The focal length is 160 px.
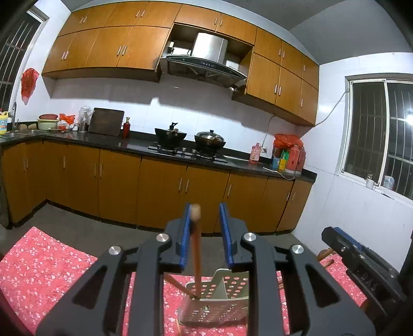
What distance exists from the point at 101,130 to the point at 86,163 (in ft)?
1.841

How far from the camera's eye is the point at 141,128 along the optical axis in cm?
160.6

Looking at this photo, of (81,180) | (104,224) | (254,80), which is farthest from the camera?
(254,80)

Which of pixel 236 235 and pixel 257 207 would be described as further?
pixel 257 207

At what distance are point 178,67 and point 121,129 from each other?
2.969 ft

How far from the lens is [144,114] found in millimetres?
1581

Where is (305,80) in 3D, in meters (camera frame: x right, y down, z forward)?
(1.270, -1.126, 1.496)

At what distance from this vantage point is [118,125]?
1498mm

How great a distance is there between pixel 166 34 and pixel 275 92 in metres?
1.282

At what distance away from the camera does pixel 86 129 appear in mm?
1404

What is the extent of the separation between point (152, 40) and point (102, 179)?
4.459 ft

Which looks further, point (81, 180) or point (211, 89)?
point (211, 89)

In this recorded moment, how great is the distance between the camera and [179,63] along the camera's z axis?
4.016ft

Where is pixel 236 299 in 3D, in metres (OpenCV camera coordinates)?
(0.044, 0.186, 0.165)

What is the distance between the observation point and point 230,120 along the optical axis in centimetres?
180.2

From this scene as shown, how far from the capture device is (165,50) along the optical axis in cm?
125.8

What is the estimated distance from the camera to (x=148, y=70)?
1.194m
